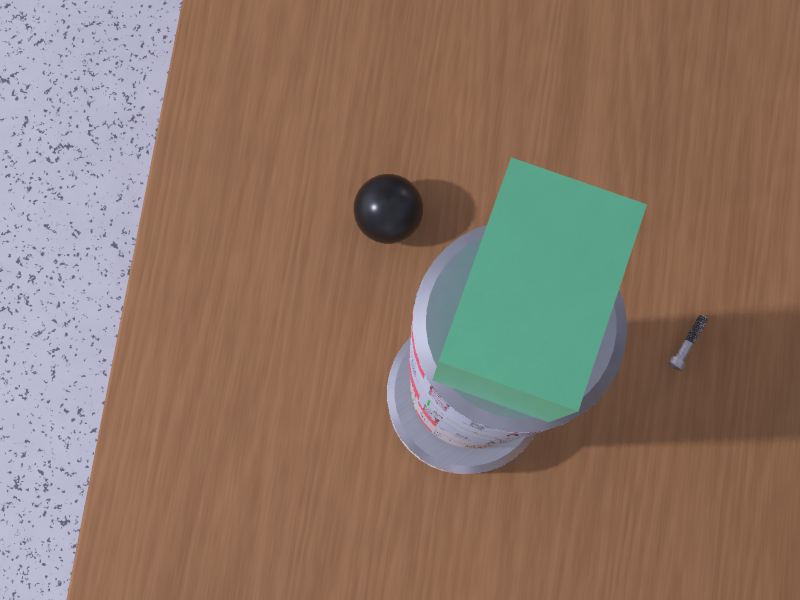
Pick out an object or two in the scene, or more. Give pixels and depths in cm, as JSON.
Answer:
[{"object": "bolt", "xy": [687, 344], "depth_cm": 59.5}, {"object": "block", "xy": [540, 293], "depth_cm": 27.0}]

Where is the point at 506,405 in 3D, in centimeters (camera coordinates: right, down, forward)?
(3.1, 3.1, 31.4)

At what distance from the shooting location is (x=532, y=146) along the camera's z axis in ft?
2.041

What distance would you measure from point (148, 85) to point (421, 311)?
1.266m

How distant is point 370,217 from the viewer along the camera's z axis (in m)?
0.580

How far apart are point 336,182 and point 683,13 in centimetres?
23.1

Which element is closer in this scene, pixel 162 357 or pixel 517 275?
pixel 517 275

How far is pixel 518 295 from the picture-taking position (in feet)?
0.885

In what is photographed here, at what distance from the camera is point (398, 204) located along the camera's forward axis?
57.7cm

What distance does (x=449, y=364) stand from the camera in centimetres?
26.7

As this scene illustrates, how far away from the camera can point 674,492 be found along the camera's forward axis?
58.9 centimetres

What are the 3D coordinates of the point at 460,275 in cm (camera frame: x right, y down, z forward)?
(1.9, -0.7, 32.5)

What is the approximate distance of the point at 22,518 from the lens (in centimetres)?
140.2

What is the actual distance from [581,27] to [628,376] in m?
0.209

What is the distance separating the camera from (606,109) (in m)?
0.626

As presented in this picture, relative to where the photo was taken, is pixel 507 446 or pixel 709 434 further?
pixel 709 434

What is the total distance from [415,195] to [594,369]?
28.0 cm

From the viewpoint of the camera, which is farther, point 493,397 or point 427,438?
point 427,438
